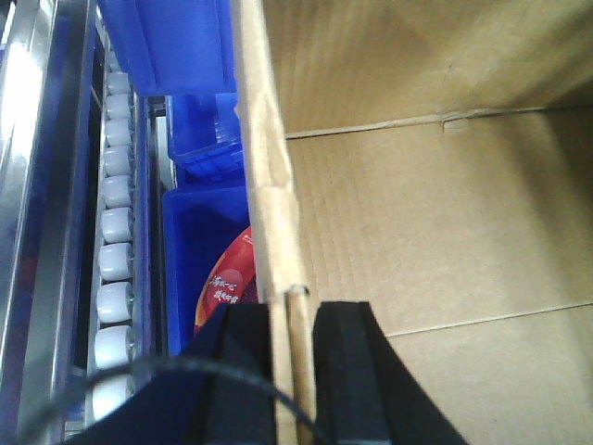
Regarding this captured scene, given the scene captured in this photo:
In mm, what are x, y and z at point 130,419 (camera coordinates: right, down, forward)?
(-23, 32, 68)

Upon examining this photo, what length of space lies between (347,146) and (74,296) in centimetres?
26.0

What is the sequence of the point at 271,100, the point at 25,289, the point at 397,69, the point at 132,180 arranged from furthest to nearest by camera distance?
the point at 132,180, the point at 25,289, the point at 397,69, the point at 271,100

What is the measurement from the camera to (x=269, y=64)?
125 millimetres

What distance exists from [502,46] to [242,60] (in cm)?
22.1

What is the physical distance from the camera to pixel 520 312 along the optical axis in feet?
0.99

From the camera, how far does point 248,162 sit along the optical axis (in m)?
0.11

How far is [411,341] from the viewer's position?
288 mm

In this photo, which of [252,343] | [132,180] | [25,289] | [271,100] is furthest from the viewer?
[132,180]

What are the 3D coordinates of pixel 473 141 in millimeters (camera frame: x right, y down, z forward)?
(138, -45, 339)

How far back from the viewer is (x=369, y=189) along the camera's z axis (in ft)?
1.05

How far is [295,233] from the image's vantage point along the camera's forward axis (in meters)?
0.11

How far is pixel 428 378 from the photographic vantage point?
285 millimetres

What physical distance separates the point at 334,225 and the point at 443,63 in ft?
0.41

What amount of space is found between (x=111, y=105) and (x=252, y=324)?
50.3cm

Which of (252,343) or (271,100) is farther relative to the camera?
(271,100)

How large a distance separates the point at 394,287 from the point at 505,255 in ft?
0.27

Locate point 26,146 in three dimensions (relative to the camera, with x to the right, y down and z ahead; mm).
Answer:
(-240, -52, 431)

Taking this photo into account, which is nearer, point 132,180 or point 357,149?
point 357,149

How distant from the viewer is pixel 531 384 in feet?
0.94

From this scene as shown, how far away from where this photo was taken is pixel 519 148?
342 mm

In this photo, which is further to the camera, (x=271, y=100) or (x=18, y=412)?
(x=18, y=412)
